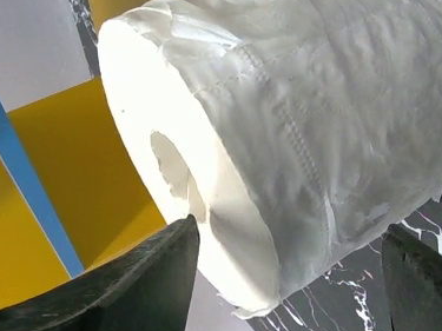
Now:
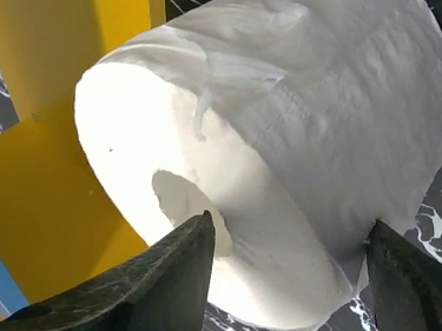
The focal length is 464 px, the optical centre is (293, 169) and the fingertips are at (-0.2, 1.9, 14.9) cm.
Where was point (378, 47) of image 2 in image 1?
[371, 30]
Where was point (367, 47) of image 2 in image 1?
[357, 28]
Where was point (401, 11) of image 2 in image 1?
[411, 0]
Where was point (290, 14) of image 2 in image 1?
out of view
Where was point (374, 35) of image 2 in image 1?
[369, 18]
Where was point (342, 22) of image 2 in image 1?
[332, 2]
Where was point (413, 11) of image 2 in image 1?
[427, 1]
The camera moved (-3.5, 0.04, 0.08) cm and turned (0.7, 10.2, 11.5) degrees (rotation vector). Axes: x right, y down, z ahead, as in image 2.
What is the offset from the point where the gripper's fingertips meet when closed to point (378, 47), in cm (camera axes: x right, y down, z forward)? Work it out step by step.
Match in image 1: (371, 30)
Lens distortion: small
Without the rotation = (371, 30) rotated by (-0.7, -10.2, -11.5) degrees = (260, 33)
Shift in x = 260 - 378 = -118 px
Pixels from centre = 260 - 293 = -33 px
Depth = (focal length * move right - pixels from centre * move ahead) / shift = (464 * (-3.5) - (-33) * 0.08) / (-118) = (-1624 - (-2.64)) / (-118) = -1621.36 / (-118) = 13.7 cm
Right of the camera = (x - centre x) * depth / focal length = (378 - 293) * 13.7 / 464 = 2.5 cm
Down from the camera = (y - centre y) * depth / focal length = (47 - 169) * 13.7 / 464 = -3.6 cm
Offset = (right, down, depth) - fingertips = (2.5, -3.6, 13.7) - (-0.2, 1.9, 14.9) = (2.7, -5.5, -1.2) cm
If I closed now, would that point be between the fingertips? no
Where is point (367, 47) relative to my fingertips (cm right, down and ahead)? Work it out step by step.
Match in image 1: (357, 28)
Lens distortion: small
Without the rotation = (357, 28) rotated by (-0.7, -10.2, -11.5) degrees = (246, 33)
Shift in x = 246 - 367 = -121 px
Pixels from centre = 246 - 293 = -47 px
Depth = (focal length * move right - pixels from centre * move ahead) / shift = (464 * (-3.5) - (-47) * 0.08) / (-121) = (-1624 - (-3.76)) / (-121) = -1620.24 / (-121) = 13.4 cm
Right of the camera = (x - centre x) * depth / focal length = (367 - 293) * 13.4 / 464 = 2.1 cm
Down from the camera = (y - centre y) * depth / focal length = (47 - 169) * 13.4 / 464 = -3.5 cm
Offset = (right, down, depth) - fingertips = (2.1, -3.5, 13.4) - (-0.2, 1.9, 14.9) = (2.3, -5.4, -1.5) cm
If I closed now, would that point be between the fingertips? no
